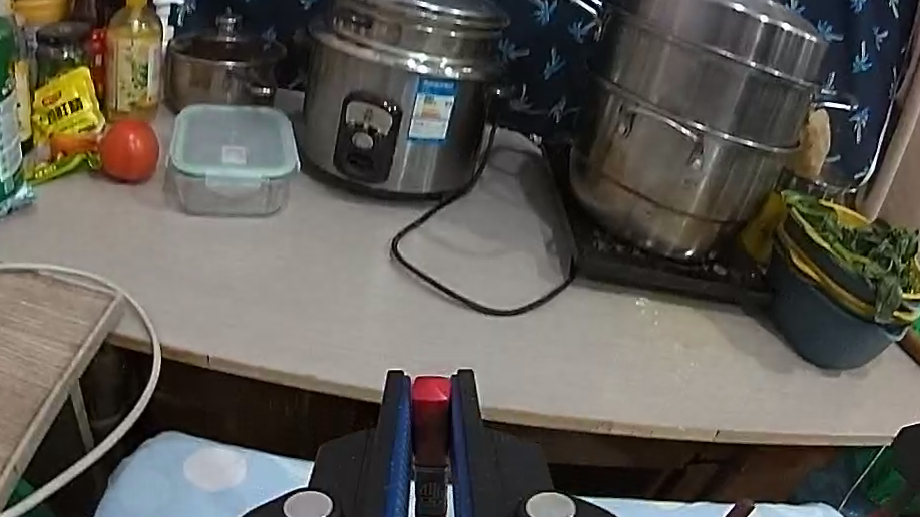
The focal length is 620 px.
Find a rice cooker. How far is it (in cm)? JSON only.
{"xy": [408, 66], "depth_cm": 67.7}
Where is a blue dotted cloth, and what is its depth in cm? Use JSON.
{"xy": [179, 492], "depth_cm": 40.7}
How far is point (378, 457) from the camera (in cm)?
9.2
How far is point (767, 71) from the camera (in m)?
0.56
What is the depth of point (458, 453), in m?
0.10
